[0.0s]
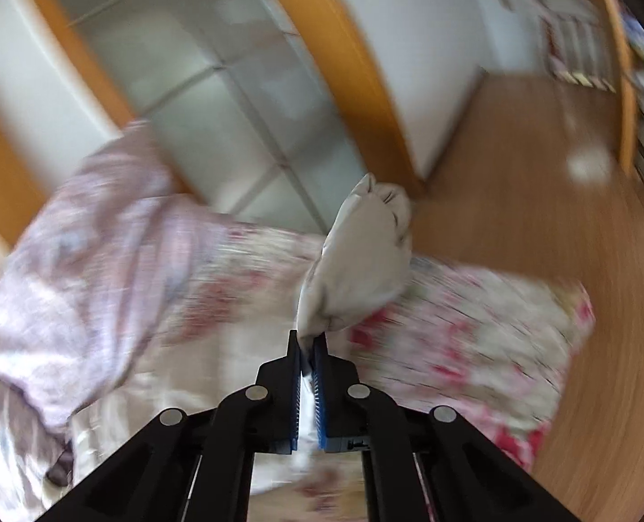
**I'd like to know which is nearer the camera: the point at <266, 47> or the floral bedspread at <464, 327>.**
Looking at the point at <266, 47> and the floral bedspread at <464, 327>, what sits nearer the lens is the floral bedspread at <464, 327>.

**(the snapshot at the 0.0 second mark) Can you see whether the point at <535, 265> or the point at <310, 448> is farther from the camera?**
Of the point at <535, 265> and the point at <310, 448>, the one sitting further away is the point at <535, 265>.

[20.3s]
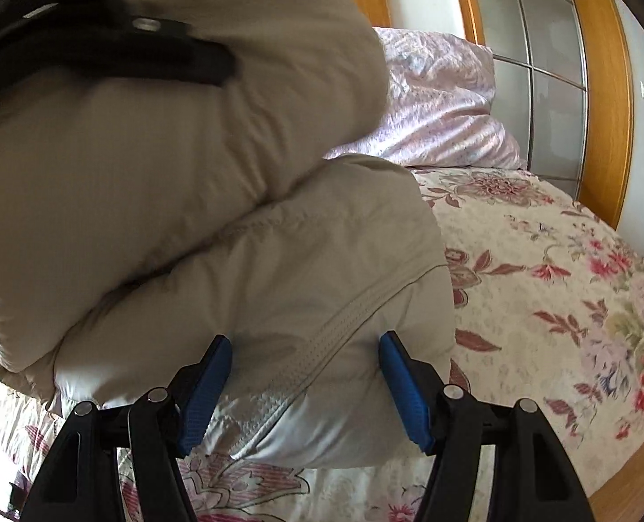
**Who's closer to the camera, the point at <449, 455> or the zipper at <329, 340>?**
Measured from the camera, the closer of the point at <449, 455> and the zipper at <329, 340> is the point at <449, 455>.

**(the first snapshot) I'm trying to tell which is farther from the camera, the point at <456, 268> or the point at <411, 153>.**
Between the point at <456, 268> and the point at <411, 153>, the object deeper in the scene is the point at <411, 153>.

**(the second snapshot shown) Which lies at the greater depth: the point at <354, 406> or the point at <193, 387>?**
Of the pair the point at <354, 406> and the point at <193, 387>, the one farther out is the point at <354, 406>.

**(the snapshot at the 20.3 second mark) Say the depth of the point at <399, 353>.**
The estimated depth of the point at <399, 353> from the camera is 87 millimetres.

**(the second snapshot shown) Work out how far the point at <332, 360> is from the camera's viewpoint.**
The point at <332, 360> has a depth from the camera of 94 millimetres.

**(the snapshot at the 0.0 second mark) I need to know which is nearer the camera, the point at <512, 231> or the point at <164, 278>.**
The nearer to the camera, of the point at <512, 231> and the point at <164, 278>, is the point at <164, 278>.

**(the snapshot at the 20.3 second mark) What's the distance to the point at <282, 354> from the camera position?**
The depth of the point at <282, 354> is 95 millimetres.

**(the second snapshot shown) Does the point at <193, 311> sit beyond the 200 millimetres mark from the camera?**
No.

